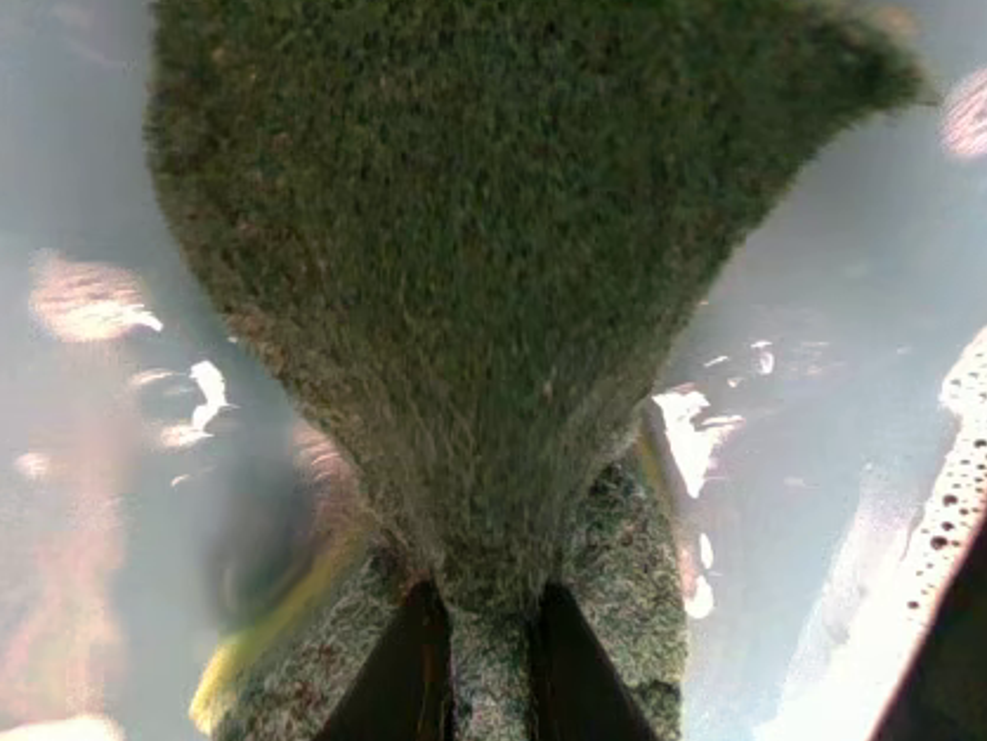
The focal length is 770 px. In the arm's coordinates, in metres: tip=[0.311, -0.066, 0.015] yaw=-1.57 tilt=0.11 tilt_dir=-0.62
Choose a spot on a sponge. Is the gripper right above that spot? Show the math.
Sponge: at (482, 234)
Going straight down, the gripper lands at: (480, 623)
Offset right in the image ≈ 0.000 m
Offset up in the image ≈ 0.048 m
Image right, in the arm's axes = (cos(yaw), sin(yaw)) = (cos(-1.57), sin(-1.57)) = (0.001, -1.000)
Image up, in the arm's axes = (-sin(yaw), cos(yaw)) = (1.000, 0.001)
Move = offset right × image right + offset up × image up = 0.000 × (0.001, -1.000) + 0.048 × (1.000, 0.001) = (0.048, 0.000) m
Goal = tip + move = (0.311, -0.066) + (0.048, 0.000) = (0.359, -0.066) m
Distance to move = √(0.048² + 0.000²) = 0.048 m
Lined up (within 0.02 m)? 0.048 ≥ 0.02, so no
